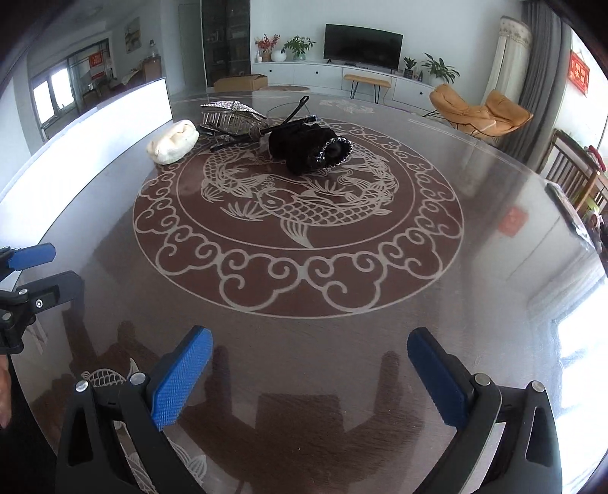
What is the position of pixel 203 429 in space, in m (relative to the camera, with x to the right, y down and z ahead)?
(-0.054, 0.088, 0.089)

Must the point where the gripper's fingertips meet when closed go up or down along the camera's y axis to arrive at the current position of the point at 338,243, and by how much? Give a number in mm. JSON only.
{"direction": "up", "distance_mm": 49}

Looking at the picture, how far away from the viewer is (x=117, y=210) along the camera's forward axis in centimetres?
18.9

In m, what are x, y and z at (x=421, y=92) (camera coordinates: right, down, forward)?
(1.233, -1.837, 1.833)

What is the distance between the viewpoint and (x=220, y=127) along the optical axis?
0.240 meters

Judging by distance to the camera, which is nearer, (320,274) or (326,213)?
(320,274)

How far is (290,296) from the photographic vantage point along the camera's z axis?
0.141 metres

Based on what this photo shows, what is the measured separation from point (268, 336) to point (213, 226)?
101 mm

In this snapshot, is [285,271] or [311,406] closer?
[311,406]

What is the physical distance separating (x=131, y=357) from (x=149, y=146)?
0.778ft

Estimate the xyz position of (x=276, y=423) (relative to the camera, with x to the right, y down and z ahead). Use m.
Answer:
(-0.016, 0.081, 0.096)

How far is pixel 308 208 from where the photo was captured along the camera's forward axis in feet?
0.622

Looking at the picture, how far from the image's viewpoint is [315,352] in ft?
0.394

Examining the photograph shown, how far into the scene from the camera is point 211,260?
15.4cm

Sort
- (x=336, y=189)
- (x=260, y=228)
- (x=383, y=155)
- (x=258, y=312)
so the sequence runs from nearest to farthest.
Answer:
1. (x=258, y=312)
2. (x=260, y=228)
3. (x=336, y=189)
4. (x=383, y=155)

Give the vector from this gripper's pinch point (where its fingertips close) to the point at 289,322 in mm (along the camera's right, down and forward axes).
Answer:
(-12, -1, 2)

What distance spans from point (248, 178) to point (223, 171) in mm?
34

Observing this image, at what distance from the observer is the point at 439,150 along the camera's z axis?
29.6cm

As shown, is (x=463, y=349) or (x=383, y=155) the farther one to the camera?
(x=383, y=155)

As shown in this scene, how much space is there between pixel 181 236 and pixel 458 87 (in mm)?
3036

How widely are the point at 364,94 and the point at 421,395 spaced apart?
9.319 feet

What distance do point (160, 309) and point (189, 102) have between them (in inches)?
24.12

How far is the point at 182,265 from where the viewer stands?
15.1cm

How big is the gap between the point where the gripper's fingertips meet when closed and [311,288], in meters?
0.024

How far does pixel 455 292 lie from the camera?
14.5 centimetres

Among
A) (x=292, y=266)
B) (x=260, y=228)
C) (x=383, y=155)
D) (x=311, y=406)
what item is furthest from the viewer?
(x=383, y=155)

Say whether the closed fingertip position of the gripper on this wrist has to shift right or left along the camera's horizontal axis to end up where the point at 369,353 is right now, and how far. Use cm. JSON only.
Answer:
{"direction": "right", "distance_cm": 3.3}
